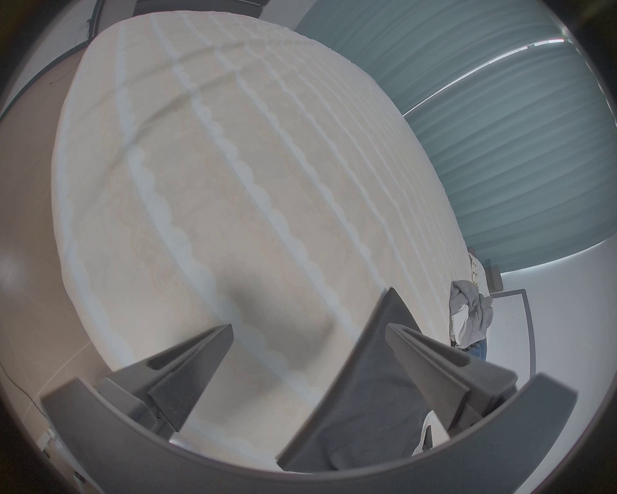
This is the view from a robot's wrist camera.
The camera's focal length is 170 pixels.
Looking at this photo, what's the depth of the spot at 345,115?
1: 117.1cm
2: 13.9cm
3: 57.6cm
4: 28.3cm
4
How much depth separates the spot at 264,364 from the spot at 277,227?
1: 1.8cm
2: 0.9cm
3: 0.5cm
4: 3.5cm
4
Camera distance of the spot at 207,279?
1: 42.7cm
2: 20.8cm
3: 10.1cm
3
camera to the spot at 272,358 distance pls
1: 35.8cm
2: 19.9cm
3: 11.1cm
3
Give me the depth of the spot at 228,132.
1: 13.5cm
2: 5.4cm
3: 8.6cm
1
The spot at 310,345 is how far from the camera?
1: 22.0cm
2: 4.7cm
3: 13.2cm
4: 7.9cm
3
Distance between the spot at 228,132 and the spot at 277,227 please
1: 11.0cm
2: 17.2cm
1
